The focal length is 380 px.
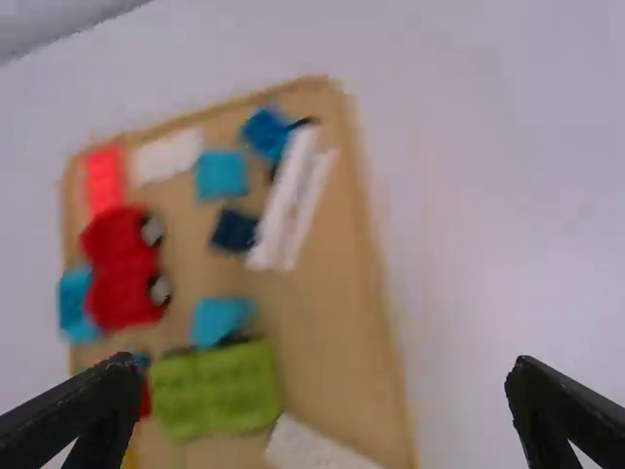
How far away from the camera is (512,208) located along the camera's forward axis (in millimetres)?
247

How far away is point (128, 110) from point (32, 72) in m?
0.131

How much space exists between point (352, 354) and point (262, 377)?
0.209 ft

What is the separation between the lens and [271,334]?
0.921 ft

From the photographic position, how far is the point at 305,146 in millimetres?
252

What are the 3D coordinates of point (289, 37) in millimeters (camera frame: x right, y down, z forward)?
(-25, -161, 304)

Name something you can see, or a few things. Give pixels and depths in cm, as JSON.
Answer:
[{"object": "green block", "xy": [221, 387], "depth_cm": 26.1}, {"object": "red wheeled block", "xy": [123, 275], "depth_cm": 29.4}]

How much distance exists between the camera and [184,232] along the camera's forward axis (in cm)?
30.9

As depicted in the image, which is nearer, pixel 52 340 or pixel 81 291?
pixel 81 291

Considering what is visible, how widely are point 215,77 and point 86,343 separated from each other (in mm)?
251

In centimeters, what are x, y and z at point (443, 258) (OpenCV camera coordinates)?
(8.2, 1.4, 25.6)

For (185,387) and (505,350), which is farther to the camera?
(185,387)

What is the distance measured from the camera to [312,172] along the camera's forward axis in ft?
0.912

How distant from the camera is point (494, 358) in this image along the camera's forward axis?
241 millimetres

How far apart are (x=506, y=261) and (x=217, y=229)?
196 mm

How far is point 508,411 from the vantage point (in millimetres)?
236

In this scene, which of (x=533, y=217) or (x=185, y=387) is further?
(x=185, y=387)

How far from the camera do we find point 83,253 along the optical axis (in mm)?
334
